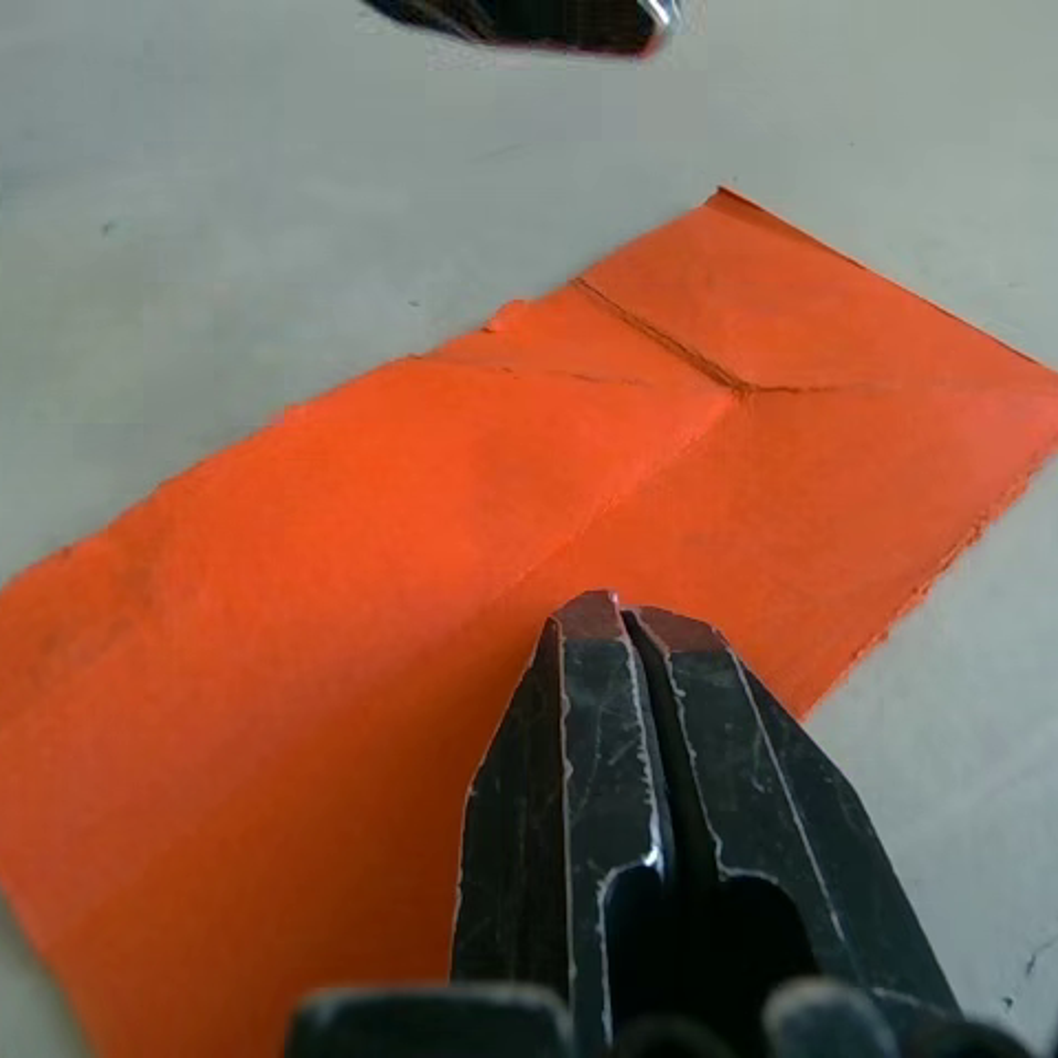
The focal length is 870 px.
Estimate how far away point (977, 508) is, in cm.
12.1
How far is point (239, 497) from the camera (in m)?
0.115
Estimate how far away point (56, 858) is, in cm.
8.7
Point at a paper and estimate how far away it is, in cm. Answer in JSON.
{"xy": [206, 732], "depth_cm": 9.7}
